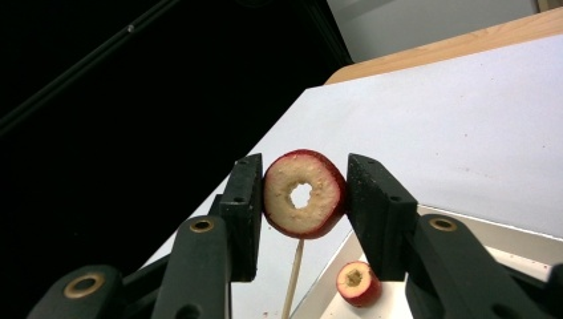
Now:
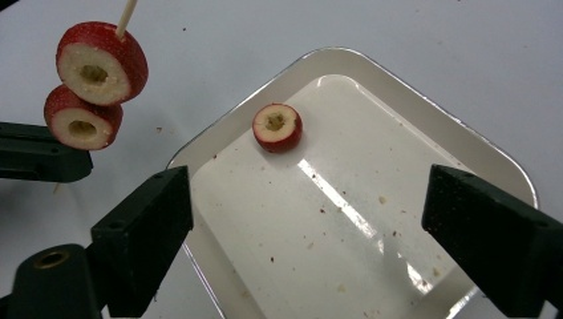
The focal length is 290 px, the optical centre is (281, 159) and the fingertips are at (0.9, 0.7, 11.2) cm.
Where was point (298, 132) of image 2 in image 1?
[375, 282]
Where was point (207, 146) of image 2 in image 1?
[307, 318]
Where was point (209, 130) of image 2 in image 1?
[304, 301]
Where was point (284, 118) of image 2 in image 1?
[361, 272]
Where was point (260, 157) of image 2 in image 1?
[353, 315]
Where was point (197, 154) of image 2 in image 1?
out of view
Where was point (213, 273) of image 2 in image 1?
out of view
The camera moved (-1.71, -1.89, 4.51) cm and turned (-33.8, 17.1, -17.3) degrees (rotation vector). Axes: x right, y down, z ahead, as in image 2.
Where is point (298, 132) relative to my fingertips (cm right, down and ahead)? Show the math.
Same point in image 1: (375, 282)
Lens distortion: small
Without the rotation = (375, 282) rotated by (33.8, -17.1, 17.3) degrees = (270, 111)
Disparity in x = 270 - 298 = -28 px
Pixels from centre = 270 - 281 = -11 px
Depth = (focal length * move right - pixels from centre * move ahead) / disparity = (290 * (-1.71) - (-11) * 4.51) / (-28) = (-495.9 - (-49.61)) / (-28) = -446.29 / (-28) = 15.9 cm
Right of the camera = (x - centre x) * depth / focal length = (298 - 281) * 15.9 / 290 = 0.9 cm
Down from the camera = (y - centre y) * depth / focal length = (132 - 159) * 15.9 / 290 = -1.5 cm
From the fingertips = (right, down, depth) - fingertips = (0.9, -1.5, 15.9) - (0.9, 0.7, 11.2) = (0.0, -2.2, 4.7) cm
Would closing now pinch that exact spot? no
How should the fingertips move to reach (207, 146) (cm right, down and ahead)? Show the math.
Same point in image 1: (307, 318)
Lens distortion: small, but the point shifts too little to triangulate reliably
Depth by eye ~ 18.3 cm
Right of the camera = (x - centre x) * depth / focal length = (207 - 281) * 18.3 / 290 = -4.7 cm
Down from the camera = (y - centre y) * depth / focal length = (146 - 159) * 18.3 / 290 = -0.8 cm
From the fingertips = (right, down, depth) - fingertips = (-4.7, -0.8, 18.3) - (0.9, 0.7, 11.2) = (-5.6, -1.5, 7.1) cm
Would closing now pinch that exact spot? no
